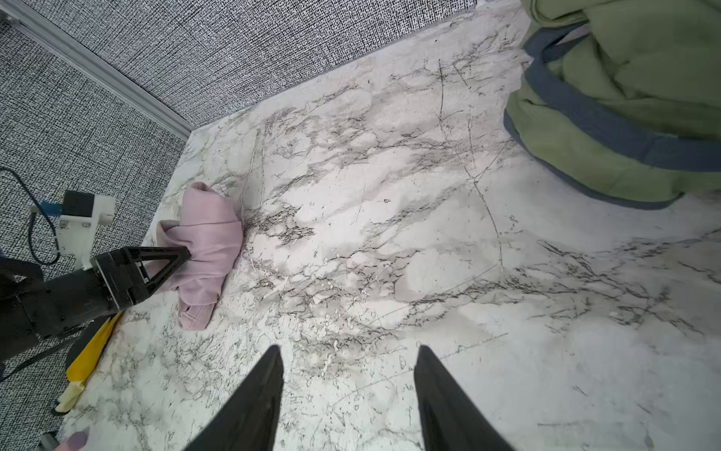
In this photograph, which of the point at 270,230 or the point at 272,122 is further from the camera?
the point at 272,122

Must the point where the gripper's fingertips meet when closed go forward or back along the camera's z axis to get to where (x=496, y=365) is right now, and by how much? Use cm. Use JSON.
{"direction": "forward", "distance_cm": 11.0}

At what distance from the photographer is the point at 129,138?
680 mm

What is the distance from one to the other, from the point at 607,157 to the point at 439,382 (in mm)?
194

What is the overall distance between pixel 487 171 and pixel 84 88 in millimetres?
894

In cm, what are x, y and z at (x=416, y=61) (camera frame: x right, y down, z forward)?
(10.1, -21.9, 38.1)

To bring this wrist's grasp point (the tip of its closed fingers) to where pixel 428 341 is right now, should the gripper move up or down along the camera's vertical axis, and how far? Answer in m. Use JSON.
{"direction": "down", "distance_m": 0.058}

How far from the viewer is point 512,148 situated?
0.261 metres

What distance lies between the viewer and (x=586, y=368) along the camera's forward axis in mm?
179

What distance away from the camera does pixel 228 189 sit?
0.517 m

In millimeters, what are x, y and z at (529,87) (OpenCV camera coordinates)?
(167, -113, 233)

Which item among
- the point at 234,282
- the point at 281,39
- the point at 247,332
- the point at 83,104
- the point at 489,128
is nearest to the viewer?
the point at 489,128

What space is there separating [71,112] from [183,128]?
0.235 m

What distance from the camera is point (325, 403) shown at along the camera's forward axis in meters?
0.260

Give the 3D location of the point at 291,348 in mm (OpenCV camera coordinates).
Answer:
(-70, 149, 305)

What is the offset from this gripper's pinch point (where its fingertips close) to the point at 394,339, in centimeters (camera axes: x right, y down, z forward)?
(4.5, 6.3, 15.6)

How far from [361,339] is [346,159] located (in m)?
0.231

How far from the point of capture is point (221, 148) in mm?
603

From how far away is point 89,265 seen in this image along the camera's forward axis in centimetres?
29.3

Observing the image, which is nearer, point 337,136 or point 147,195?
point 337,136

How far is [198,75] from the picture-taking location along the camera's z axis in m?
0.613

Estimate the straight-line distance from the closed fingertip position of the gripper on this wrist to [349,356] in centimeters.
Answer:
19.3

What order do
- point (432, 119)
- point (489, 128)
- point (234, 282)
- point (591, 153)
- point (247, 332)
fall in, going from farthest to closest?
1. point (234, 282)
2. point (247, 332)
3. point (432, 119)
4. point (489, 128)
5. point (591, 153)

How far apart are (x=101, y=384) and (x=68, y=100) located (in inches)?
23.32

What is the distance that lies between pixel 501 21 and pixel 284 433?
1.747 feet

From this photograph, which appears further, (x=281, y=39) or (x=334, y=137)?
(x=281, y=39)

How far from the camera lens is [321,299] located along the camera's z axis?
1.016 feet
